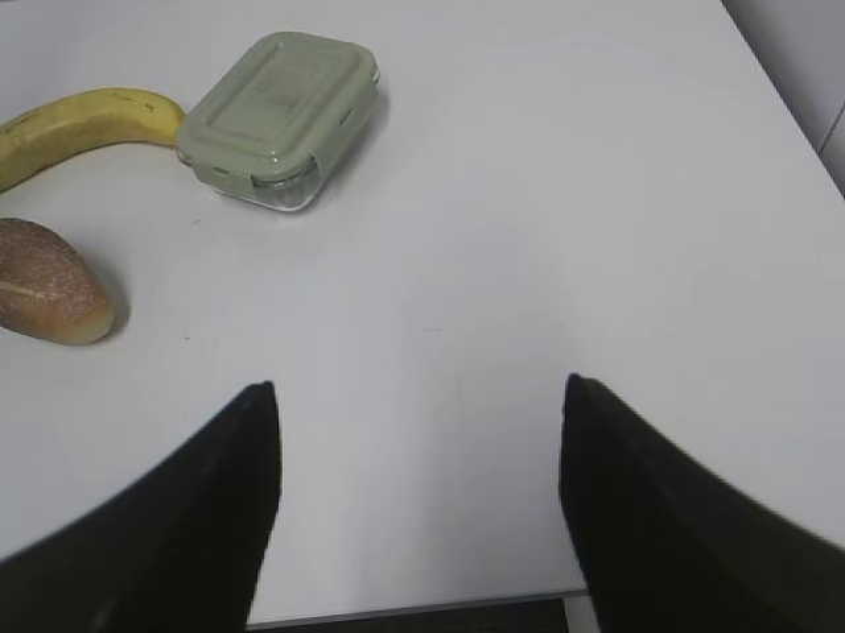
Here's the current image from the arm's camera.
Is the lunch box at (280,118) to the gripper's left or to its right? left
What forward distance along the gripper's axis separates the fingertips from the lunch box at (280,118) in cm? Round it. 34 centimeters
